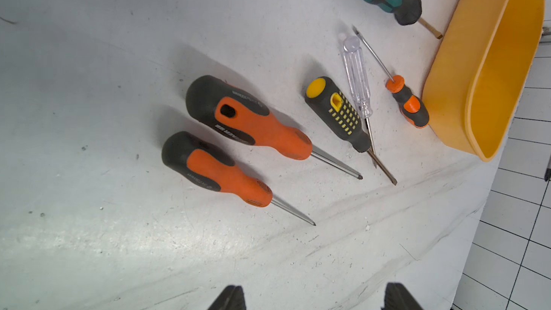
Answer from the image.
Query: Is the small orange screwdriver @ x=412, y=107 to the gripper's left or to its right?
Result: right
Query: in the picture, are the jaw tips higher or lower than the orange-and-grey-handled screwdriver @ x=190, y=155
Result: lower
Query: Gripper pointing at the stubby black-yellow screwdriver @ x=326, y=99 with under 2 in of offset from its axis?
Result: yes
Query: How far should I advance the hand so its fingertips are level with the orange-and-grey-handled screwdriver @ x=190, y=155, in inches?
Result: 3
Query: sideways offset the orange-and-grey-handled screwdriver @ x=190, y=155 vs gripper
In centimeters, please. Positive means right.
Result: -7
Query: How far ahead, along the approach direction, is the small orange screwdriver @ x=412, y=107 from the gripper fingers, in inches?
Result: 9
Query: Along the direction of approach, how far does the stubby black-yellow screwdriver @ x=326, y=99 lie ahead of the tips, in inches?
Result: 5
